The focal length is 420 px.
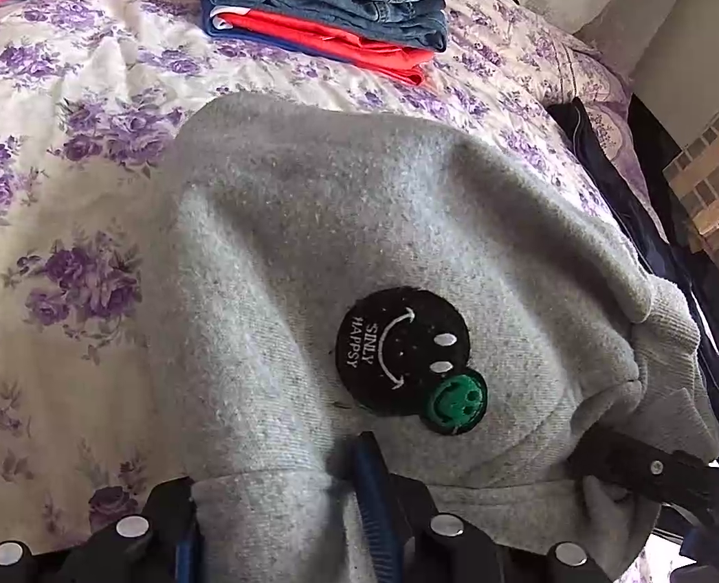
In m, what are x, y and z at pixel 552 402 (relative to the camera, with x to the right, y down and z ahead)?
(0.065, 0.034, 0.126)

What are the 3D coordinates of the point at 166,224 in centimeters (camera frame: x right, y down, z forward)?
(-5.5, -2.0, 11.2)

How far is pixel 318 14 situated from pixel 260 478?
369 millimetres

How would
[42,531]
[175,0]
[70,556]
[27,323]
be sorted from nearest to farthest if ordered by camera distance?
[70,556]
[42,531]
[27,323]
[175,0]

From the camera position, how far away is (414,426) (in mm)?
116

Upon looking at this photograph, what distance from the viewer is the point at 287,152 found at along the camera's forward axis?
128 mm

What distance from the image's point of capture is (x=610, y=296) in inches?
5.79

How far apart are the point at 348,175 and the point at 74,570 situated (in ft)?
0.404

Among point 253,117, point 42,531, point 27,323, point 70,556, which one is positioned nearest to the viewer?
point 70,556

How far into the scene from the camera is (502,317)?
13.0cm

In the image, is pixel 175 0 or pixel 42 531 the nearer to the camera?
pixel 42 531

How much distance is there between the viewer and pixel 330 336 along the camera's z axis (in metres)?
0.116

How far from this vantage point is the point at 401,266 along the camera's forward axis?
0.120 meters

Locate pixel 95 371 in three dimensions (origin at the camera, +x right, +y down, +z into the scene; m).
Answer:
(-0.089, 0.026, 0.121)

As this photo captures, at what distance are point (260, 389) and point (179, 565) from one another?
45mm

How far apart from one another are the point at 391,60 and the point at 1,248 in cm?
36.0

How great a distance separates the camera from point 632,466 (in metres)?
0.126

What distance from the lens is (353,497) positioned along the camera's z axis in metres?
0.098

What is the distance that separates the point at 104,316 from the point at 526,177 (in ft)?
0.533

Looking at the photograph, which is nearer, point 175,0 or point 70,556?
point 70,556

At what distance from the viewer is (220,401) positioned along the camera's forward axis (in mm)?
89

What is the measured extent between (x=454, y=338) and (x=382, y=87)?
0.295 m

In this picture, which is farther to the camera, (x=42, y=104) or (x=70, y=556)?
(x=42, y=104)
